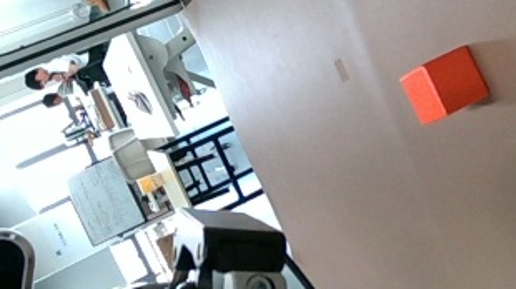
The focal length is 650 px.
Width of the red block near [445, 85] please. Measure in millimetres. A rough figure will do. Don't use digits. Sixty-five millimetres
